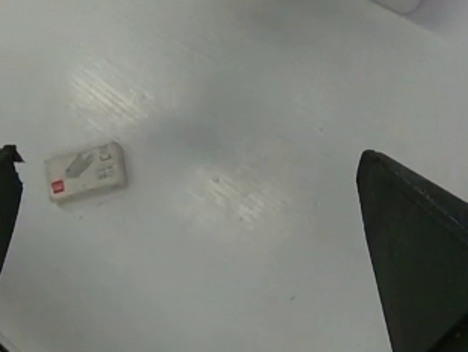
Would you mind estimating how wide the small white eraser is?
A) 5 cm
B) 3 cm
B) 3 cm
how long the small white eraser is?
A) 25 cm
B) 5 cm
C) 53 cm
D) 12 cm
B) 5 cm
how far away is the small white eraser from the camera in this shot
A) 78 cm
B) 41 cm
B) 41 cm
